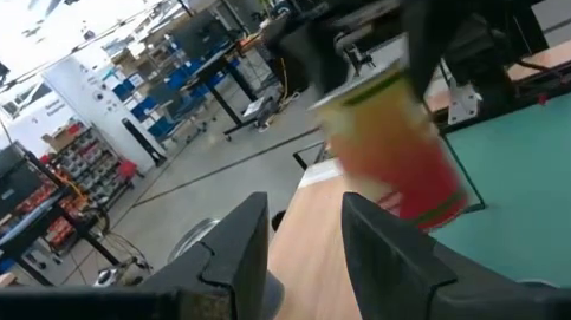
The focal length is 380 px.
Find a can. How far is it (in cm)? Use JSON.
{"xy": [381, 131], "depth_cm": 23.0}
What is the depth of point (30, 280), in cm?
308.9
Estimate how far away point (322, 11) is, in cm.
30.6
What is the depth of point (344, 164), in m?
0.250
